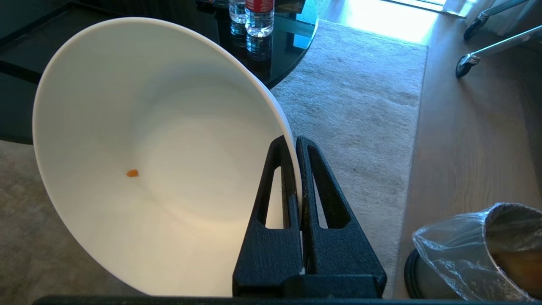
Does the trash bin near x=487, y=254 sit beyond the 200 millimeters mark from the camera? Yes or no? yes
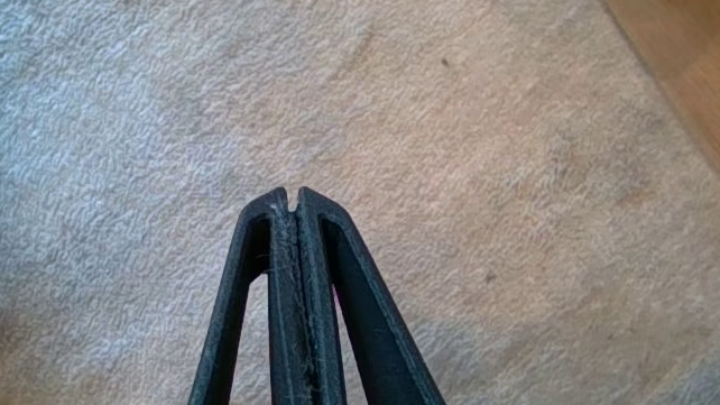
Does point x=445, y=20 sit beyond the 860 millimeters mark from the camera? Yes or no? no
